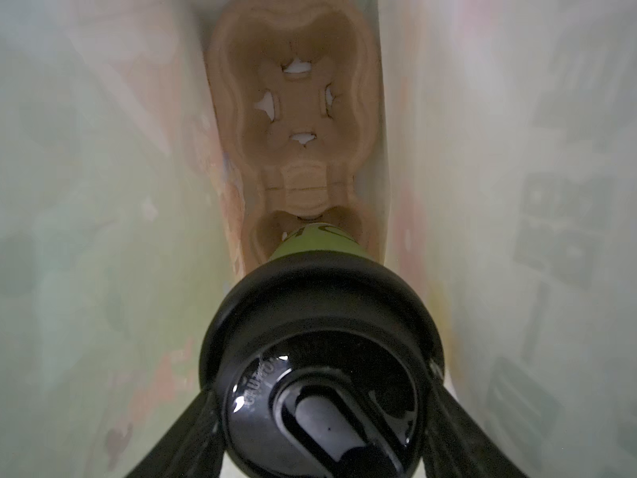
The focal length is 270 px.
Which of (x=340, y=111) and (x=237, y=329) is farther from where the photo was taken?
(x=340, y=111)

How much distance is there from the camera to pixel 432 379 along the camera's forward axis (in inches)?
3.32

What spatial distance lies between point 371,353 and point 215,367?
0.053 metres

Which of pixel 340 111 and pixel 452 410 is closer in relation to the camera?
pixel 452 410

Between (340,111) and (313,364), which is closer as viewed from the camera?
(313,364)

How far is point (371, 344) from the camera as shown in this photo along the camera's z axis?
0.078m

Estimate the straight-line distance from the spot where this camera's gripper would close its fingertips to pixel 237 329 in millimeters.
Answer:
36

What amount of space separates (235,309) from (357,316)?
0.133 feet

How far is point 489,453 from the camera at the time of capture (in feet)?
0.218

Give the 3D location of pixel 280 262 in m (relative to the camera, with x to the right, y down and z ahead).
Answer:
(-0.012, 0.007, 0.089)

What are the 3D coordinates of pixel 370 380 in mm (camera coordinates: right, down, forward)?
(15, 39, 80)

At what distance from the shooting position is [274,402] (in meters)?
0.079

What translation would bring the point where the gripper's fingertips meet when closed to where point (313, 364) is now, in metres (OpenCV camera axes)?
(-0.002, -0.015, -0.017)

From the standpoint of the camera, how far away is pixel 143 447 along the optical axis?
0.143 meters

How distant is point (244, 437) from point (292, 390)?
0.021 meters

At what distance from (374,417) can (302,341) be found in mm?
32

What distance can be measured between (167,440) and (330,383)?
0.145ft

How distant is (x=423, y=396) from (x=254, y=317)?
0.182ft

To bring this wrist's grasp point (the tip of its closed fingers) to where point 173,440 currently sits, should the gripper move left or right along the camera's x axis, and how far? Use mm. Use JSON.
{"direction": "left", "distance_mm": 38}

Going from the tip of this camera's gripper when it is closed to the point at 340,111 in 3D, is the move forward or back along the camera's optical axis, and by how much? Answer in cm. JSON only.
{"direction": "forward", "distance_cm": 8.9}

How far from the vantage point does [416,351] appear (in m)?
0.079

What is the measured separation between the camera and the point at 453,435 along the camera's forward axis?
75 mm

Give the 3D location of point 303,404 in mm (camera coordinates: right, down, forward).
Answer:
(-4, 45, 78)

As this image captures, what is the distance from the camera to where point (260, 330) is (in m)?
0.077

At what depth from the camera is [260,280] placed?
8.8 centimetres
